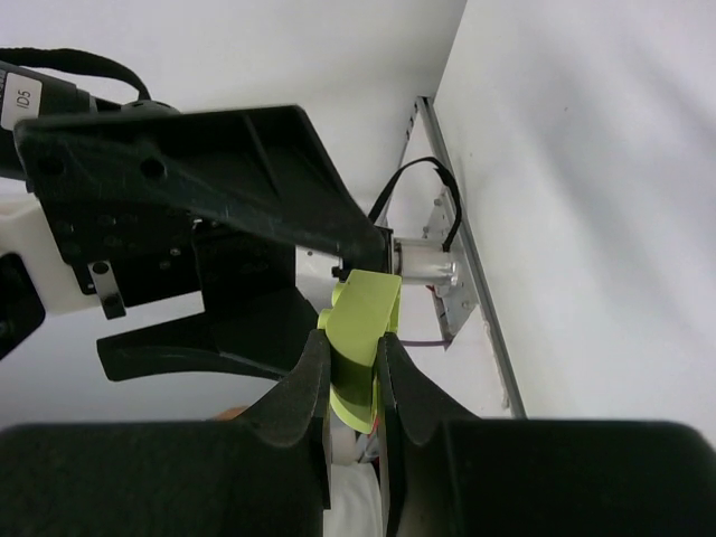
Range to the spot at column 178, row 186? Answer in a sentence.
Its depth is about 153 mm.
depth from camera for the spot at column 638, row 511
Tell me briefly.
Roughly 30 mm.
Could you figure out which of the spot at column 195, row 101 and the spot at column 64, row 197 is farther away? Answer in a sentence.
The spot at column 195, row 101 is deeper.
